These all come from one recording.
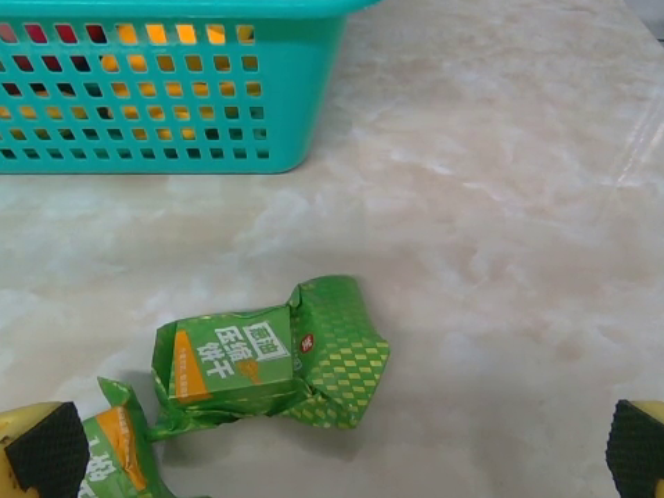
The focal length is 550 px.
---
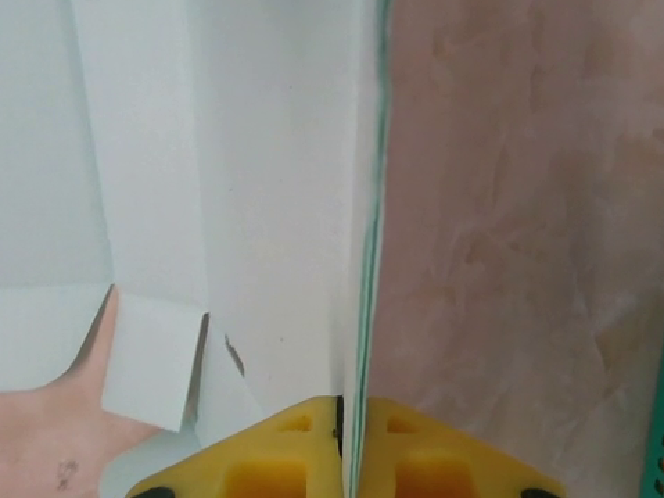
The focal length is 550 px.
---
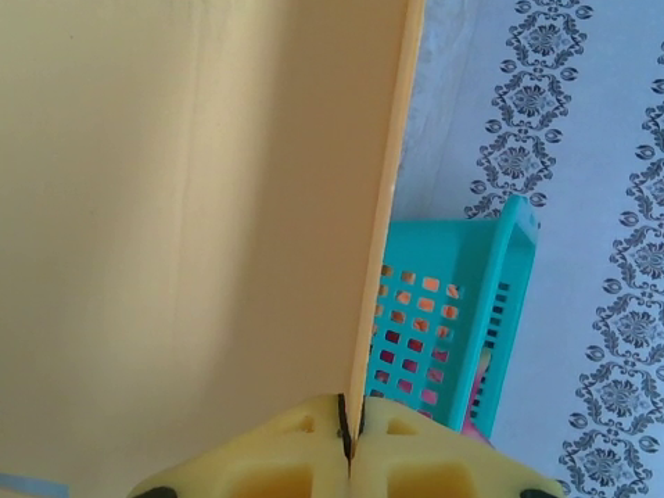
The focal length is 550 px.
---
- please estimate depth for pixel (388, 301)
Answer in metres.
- 0.286 m
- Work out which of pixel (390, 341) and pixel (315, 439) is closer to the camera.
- pixel (315, 439)
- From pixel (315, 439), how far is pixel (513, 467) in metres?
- 0.026 m
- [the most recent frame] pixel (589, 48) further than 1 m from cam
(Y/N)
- N
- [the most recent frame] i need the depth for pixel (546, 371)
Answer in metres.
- 0.479 m
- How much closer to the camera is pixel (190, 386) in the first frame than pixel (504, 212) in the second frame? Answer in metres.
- 0.051 m
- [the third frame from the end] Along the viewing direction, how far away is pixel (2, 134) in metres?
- 0.238 m
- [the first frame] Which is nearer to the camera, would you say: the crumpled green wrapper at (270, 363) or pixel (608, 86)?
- the crumpled green wrapper at (270, 363)
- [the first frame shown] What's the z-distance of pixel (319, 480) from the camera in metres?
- 0.175 m
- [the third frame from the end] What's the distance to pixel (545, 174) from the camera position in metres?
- 0.277 m
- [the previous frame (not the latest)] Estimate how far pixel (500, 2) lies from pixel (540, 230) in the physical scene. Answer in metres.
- 0.096 m
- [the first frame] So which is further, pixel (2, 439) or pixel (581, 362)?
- pixel (581, 362)
